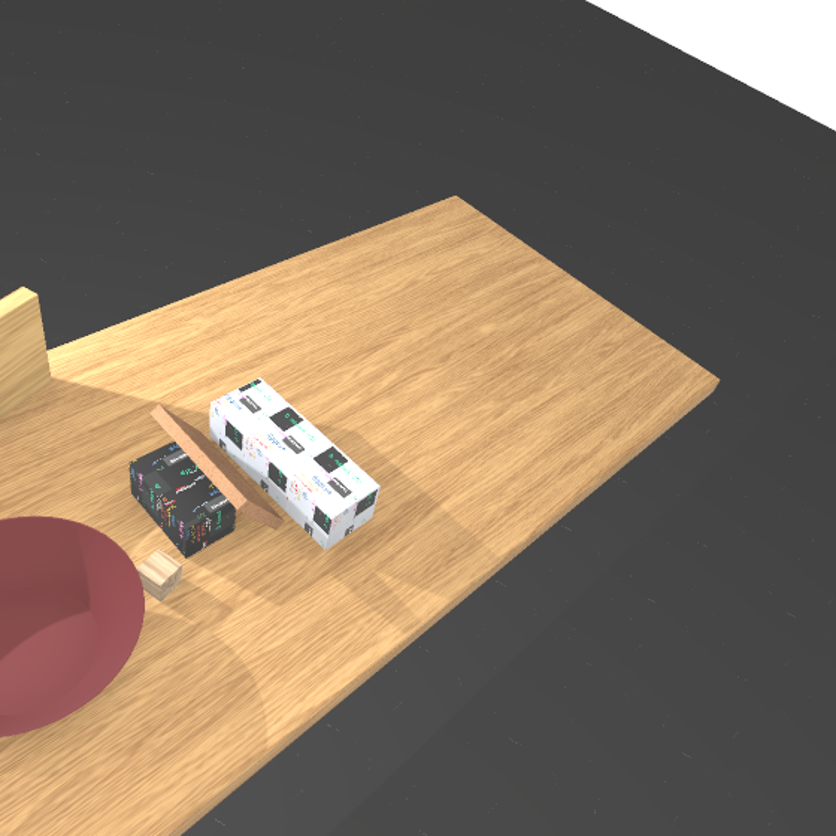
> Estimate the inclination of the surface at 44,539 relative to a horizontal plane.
approximately 54°
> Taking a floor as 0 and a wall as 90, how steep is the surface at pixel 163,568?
approximately 1°
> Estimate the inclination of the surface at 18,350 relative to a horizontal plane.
approximately 90°
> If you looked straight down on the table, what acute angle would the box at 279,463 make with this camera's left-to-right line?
approximately 44°
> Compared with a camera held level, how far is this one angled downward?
approximately 45°
